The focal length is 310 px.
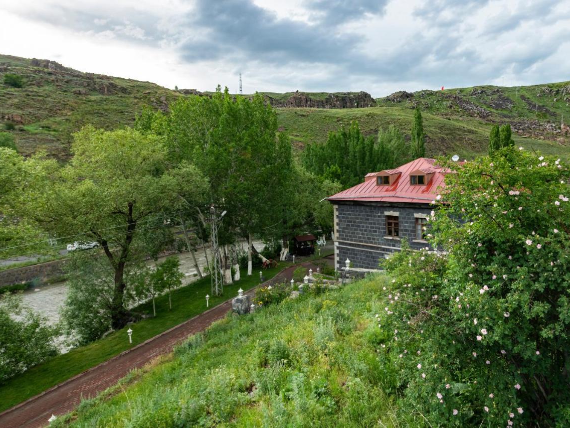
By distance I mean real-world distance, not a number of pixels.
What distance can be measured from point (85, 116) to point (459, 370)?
83.3m

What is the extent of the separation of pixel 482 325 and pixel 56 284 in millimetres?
38999

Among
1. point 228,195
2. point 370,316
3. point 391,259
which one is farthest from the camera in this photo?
point 228,195

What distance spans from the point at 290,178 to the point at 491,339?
25674mm

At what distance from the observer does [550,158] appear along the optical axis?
409 cm

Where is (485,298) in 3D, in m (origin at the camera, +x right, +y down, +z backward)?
(2.30, 0.97, -3.53)

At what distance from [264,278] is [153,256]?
934 centimetres

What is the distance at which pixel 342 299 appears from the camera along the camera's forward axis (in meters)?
12.7

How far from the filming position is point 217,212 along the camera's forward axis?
76.5ft

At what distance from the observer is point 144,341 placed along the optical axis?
1639cm

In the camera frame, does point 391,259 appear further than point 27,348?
No

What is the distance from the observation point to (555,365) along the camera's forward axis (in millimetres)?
3996

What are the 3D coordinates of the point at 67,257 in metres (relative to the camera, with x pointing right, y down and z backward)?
(-12.64, 2.54, -18.01)

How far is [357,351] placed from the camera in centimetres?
713

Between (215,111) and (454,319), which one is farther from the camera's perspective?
(215,111)

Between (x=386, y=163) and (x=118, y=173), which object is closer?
(x=118, y=173)

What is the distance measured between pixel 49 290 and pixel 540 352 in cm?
3739

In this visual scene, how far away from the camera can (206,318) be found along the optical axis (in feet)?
61.9

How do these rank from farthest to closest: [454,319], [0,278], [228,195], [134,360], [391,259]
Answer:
[0,278], [228,195], [134,360], [391,259], [454,319]

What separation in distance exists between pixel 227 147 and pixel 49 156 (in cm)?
4476

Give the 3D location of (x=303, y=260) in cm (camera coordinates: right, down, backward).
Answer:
(202, 499, -3330)

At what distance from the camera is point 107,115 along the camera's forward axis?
71627 mm

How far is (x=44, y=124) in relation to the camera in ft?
205
